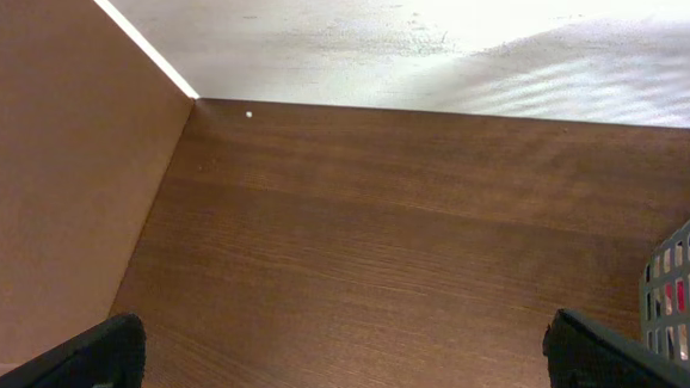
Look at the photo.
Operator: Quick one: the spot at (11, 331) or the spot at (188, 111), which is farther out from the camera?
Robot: The spot at (188, 111).
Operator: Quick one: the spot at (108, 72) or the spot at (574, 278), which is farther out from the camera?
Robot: The spot at (108, 72).
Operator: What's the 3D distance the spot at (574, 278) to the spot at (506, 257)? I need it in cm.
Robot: 7 centimeters.
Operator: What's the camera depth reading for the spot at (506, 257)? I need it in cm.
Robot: 45 centimeters.
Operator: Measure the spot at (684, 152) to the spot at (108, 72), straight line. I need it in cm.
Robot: 71 centimeters.
